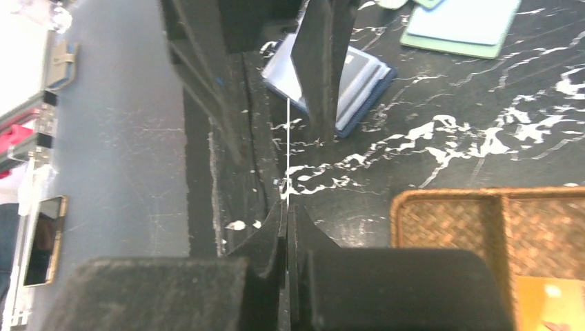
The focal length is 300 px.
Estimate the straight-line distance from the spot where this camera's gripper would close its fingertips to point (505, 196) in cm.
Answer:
19.2

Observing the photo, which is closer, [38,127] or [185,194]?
[185,194]

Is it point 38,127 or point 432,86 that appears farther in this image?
point 38,127

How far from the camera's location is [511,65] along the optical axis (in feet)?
1.007

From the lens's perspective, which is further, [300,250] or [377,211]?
[377,211]

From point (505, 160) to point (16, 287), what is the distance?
0.837m

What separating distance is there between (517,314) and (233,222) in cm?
31.4

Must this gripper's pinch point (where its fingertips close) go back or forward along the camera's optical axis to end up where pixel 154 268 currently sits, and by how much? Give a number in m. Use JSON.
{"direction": "back", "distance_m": 0.116}

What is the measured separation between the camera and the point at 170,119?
508 millimetres

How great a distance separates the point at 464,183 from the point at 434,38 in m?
0.170

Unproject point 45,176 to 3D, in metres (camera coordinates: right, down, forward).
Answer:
(-0.534, 0.016, 0.639)

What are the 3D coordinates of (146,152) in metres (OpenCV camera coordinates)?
(-0.253, -0.027, 0.515)

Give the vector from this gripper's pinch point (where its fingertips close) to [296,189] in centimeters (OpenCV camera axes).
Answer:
(1.3, 0.9, 22.9)

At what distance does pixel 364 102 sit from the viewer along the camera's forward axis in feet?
1.172

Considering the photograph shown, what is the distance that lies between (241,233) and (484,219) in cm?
28.0

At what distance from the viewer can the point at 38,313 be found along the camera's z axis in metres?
0.537

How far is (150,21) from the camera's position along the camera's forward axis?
1.985ft

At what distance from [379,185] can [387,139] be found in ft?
0.179

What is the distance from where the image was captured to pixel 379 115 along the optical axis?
354mm

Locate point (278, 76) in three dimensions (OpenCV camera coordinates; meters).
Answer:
(-0.019, -0.122, 0.394)

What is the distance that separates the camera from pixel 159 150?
19.78 inches

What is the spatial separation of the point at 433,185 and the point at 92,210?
568mm

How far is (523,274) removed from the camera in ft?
0.855

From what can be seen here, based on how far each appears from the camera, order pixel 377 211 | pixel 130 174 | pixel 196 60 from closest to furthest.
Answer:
1. pixel 196 60
2. pixel 377 211
3. pixel 130 174

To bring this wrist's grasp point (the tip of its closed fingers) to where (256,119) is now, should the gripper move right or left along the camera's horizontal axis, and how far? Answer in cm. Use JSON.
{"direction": "left", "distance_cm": 4.4}

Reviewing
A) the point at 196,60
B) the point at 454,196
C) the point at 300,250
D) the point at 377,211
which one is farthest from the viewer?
the point at 377,211

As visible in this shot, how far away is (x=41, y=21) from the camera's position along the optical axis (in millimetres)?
777
